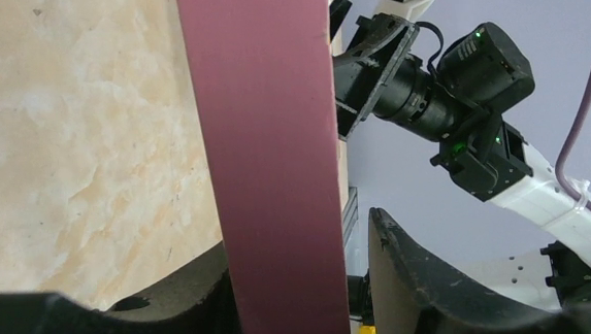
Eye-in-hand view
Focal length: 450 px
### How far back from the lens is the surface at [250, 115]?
67 mm.

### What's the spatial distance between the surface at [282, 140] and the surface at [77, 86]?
206 mm.

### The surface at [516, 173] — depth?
420 mm.

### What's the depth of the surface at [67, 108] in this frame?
232 mm.

